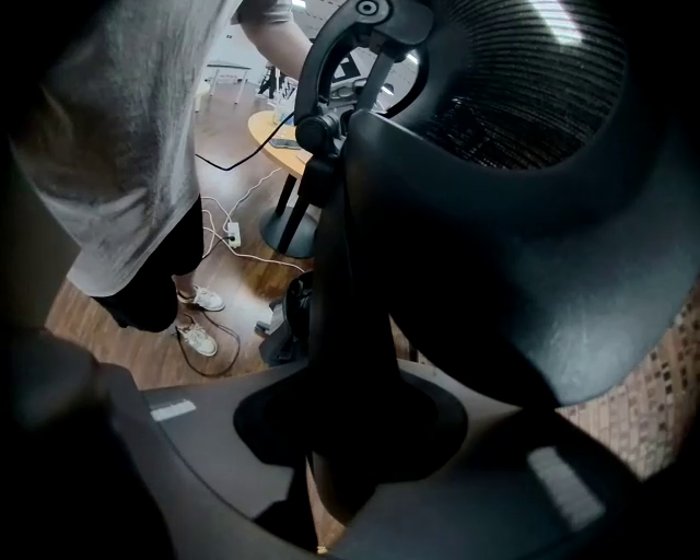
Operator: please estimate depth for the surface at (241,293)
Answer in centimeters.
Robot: 86.9 cm
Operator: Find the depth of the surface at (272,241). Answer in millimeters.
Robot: 1126 mm
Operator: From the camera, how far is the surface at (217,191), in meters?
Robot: 1.028 m
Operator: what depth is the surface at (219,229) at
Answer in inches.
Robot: 36.9 in
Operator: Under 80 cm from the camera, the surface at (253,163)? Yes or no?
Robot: No
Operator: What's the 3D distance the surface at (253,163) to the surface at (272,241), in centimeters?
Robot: 105.3 cm
